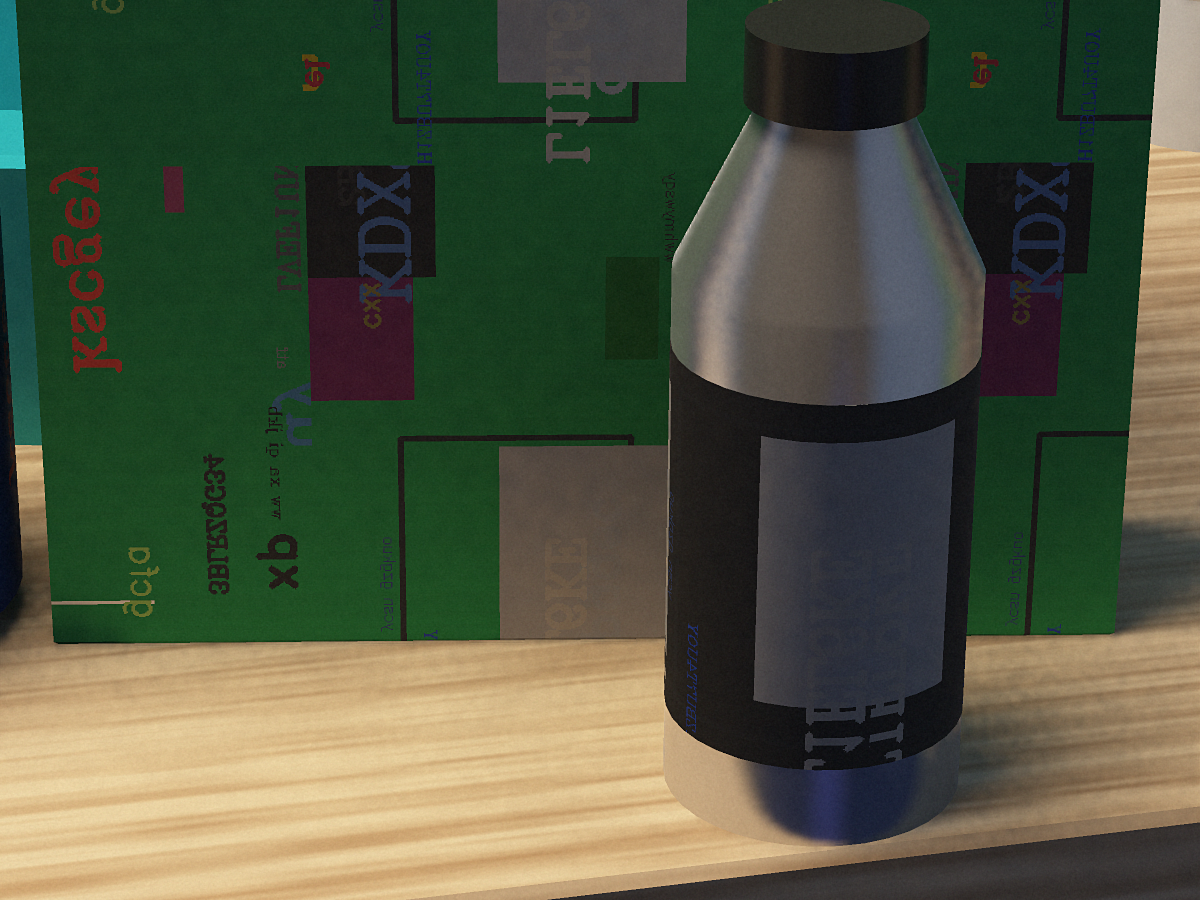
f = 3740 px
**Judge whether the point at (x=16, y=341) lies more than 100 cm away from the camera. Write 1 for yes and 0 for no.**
0

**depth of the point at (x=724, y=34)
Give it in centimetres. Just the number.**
66.0

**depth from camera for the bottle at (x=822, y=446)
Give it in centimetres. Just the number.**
61.0

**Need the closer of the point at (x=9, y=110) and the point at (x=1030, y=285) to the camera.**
point at (x=1030, y=285)

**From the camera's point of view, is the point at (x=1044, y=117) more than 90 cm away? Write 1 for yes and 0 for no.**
0

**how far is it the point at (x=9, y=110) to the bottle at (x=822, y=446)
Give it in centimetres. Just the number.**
41.8

